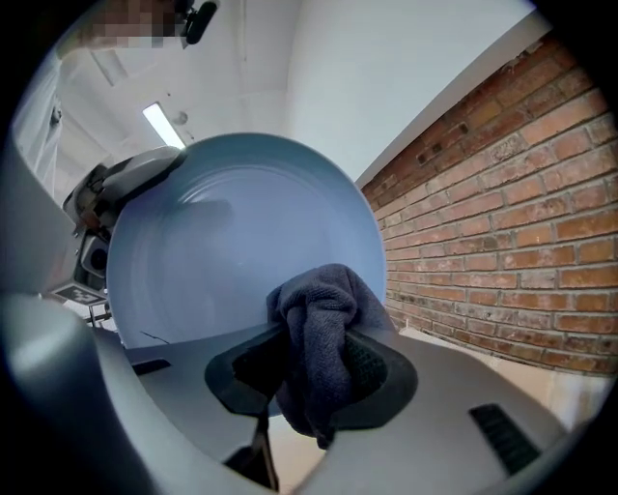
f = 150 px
Could you estimate how much farther the surface at (350,154) is from the camera than the surface at (232,200)?
(a) 5.2 in
(b) 10.4 in
(c) 20.9 in
c
What depth would a depth sensor at the camera report for the blue plate at (242,232)?
(a) 10.8 in
(b) 5.6 in
(c) 20.7 in
(d) 2.9 in
b
What is the distance between the camera and the surface at (251,244)?
(a) 5.6 in
(b) 8.7 in
(c) 3.6 in
a
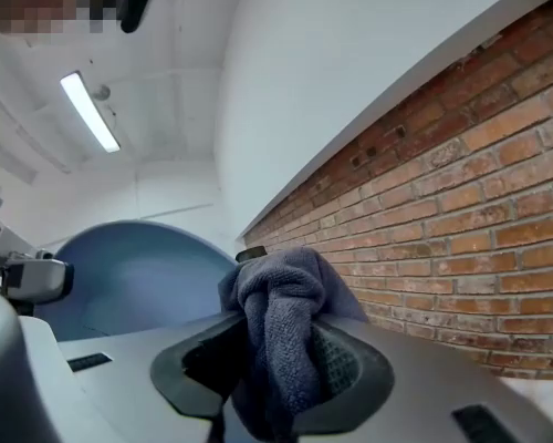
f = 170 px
Could you estimate how much farther the surface at (120,166) is from the camera than the surface at (287,191)?
(a) 133.2 in
(b) 61.9 in
b
What depth would a depth sensor at the camera report for the surface at (211,104)?
(a) 81.3 in
(b) 148.9 in
(c) 44.3 in
(d) 273.0 in
a
What is the distance between the camera and the surface at (125,179)?
(a) 57.5 in
(b) 99.9 in
b
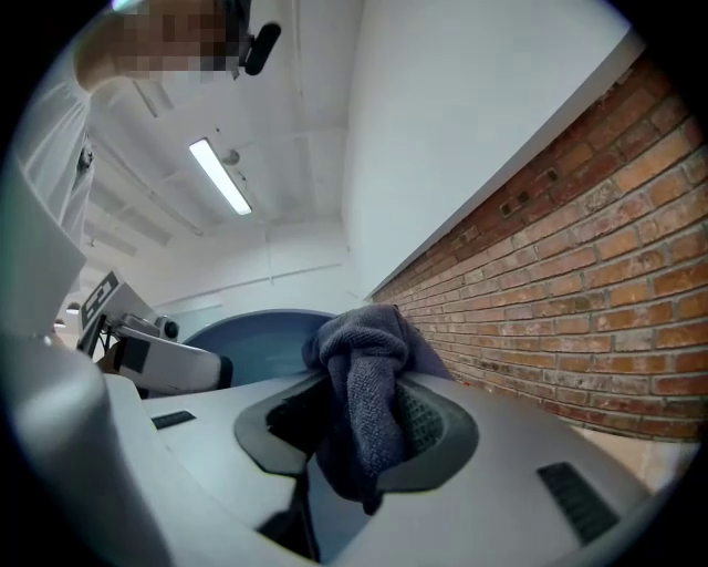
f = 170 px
Could you estimate how much farther the surface at (378,228) is from the camera than the bunched dark grey-blue cloth at (364,388)?
(a) 52.8 in
(b) 114.0 in
(c) 24.4 in
a
What depth would a depth sensor at the camera report for the surface at (496,359)?
(a) 6.1 in
(b) 22.6 in
(c) 11.7 in
b
What is the distance between the camera and the surface at (214,247)?
(a) 59.7 in
(b) 119.8 in
(c) 14.8 in
(d) 29.7 in
b
